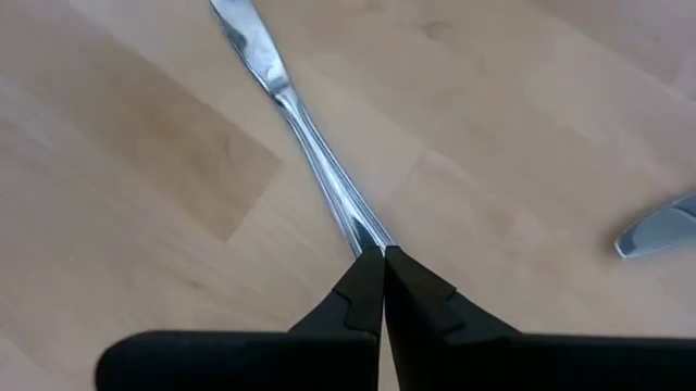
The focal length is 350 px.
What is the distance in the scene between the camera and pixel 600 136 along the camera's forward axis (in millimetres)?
162

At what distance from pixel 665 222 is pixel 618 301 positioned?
4.1 cm

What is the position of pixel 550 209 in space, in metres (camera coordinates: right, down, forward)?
(0.091, 0.006, 0.157)

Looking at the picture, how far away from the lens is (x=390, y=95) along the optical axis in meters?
0.169

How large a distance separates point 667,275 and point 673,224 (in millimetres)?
22

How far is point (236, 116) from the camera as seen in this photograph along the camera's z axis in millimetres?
170

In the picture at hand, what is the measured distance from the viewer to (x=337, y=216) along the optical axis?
0.160 m

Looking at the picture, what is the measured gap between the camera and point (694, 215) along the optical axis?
0.151 metres

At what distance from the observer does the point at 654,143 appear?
0.160m

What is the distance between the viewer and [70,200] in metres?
0.166

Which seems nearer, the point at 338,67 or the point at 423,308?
the point at 423,308

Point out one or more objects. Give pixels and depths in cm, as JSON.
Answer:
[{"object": "knife", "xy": [285, 92], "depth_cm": 17.0}]

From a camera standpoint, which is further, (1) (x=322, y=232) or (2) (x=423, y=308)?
(1) (x=322, y=232)

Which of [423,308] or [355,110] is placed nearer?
[423,308]

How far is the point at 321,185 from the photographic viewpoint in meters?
0.163

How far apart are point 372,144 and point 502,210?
2.62 inches

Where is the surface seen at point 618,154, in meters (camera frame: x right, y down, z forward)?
(0.124, -0.019, 0.160)

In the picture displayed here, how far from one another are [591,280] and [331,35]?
16.6cm
